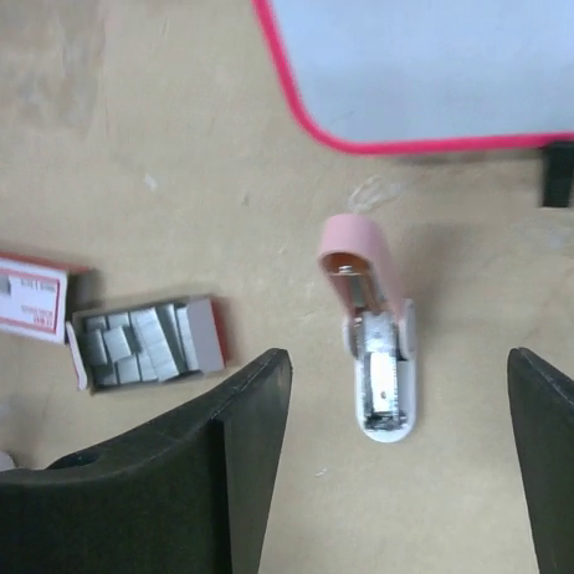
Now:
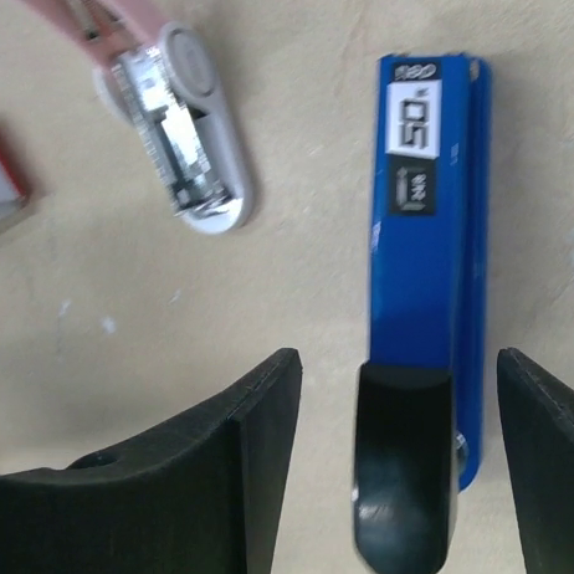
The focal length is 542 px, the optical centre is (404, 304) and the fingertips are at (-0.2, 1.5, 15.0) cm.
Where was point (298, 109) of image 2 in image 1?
[472, 372]
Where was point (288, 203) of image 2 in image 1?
[442, 432]
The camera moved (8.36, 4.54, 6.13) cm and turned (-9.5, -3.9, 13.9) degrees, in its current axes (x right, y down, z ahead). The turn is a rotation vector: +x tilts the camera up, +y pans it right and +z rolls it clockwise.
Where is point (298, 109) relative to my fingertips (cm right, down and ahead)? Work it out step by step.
Same point in image 1: (472, 372)
Lens distortion: small
Without the rotation = (472, 372) rotated by (9.5, 3.9, -13.9) degrees = (513, 260)
Shift in x = 513 − 298 = 215 px
Pixels from centre = 513 − 404 = 109 px
Depth = (focal length × move right − pixels from centre × move ahead) / shift = (542 × 8.36 − 109 × 6.13) / 215 = (4531.12 − 668.17) / 215 = 3862.95 / 215 = 18.0 cm
Right of the camera = (x − centre x) × depth / focal length = (298 − 404) × 18.0 / 542 = -3.5 cm
Down from the camera = (y − centre y) × depth / focal length = (109 − 304) × 18.0 / 542 = -6.5 cm
From the fingertips = (right, down, depth) − fingertips = (-3.5, -6.5, 18.0) − (-0.2, 1.5, 15.0) = (-3.3, -8.0, 3.0) cm
If I closed now, would that point be between the fingertips? no
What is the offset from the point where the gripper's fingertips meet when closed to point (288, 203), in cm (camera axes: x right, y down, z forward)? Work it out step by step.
Same point in image 1: (442, 432)
Lens distortion: small
Without the rotation = (442, 432) rotated by (9.5, 3.9, -13.9) degrees = (496, 324)
Shift in x = 496 − 288 = 208 px
Pixels from centre = 496 − 404 = 92 px
Depth = (focal length × move right − pixels from centre × move ahead) / shift = (542 × 8.36 − 92 × 6.13) / 208 = (4531.12 − 563.96) / 208 = 3967.16 / 208 = 19.1 cm
Right of the camera = (x − centre x) × depth / focal length = (288 − 404) × 19.1 / 542 = -4.1 cm
Down from the camera = (y − centre y) × depth / focal length = (203 − 304) × 19.1 / 542 = -3.6 cm
From the fingertips = (right, down, depth) − fingertips = (-4.1, -3.6, 19.1) − (-0.2, 1.5, 15.0) = (-3.9, -5.1, 4.1) cm
If I closed now, would that point be between the fingertips? no
